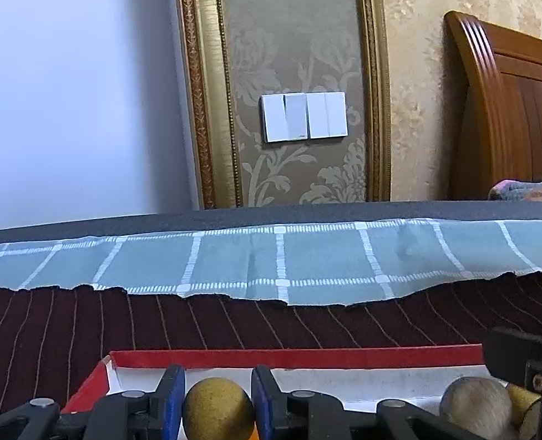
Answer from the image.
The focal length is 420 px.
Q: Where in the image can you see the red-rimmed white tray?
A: x=277, y=355
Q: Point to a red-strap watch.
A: This image doesn't seem to have a red-strap watch in it.
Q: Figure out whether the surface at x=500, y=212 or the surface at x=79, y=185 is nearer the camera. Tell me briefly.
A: That's the surface at x=500, y=212.
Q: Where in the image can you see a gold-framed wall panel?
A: x=277, y=45
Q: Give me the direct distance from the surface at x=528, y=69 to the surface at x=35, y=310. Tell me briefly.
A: ~1.205 meters
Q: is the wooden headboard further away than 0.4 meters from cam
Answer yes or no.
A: Yes
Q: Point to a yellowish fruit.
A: x=217, y=416
